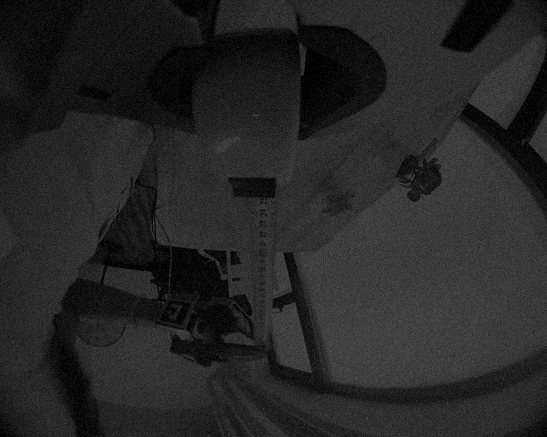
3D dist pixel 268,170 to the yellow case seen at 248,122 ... 3 centimeters
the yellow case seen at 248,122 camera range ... 6 centimeters
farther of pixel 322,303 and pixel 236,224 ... pixel 322,303
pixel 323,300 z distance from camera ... 112 centimeters
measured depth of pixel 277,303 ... 159 centimeters
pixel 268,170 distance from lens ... 8 centimeters
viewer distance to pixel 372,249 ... 85 centimeters
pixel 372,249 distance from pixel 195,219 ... 97 centimeters
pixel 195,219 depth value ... 42 centimeters
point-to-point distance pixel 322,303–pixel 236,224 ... 107 centimeters
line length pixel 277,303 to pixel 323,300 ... 65 centimeters
